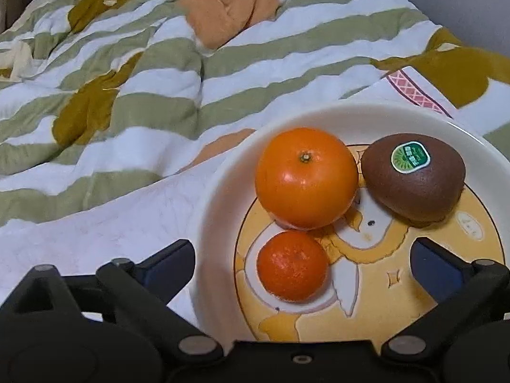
Question: In the camera image, is it false that the small mandarin near (294, 265) isn't on the brown kiwi's left?
Answer: yes

Question: After turning the image a quarter turn counterclockwise, would the small mandarin near (294, 265) sit below or above the brown kiwi?
Answer: below

Question: Which is nearer to bumping into the bottom border of the picture: the brown kiwi or the small mandarin near (294, 265)?
Answer: the small mandarin

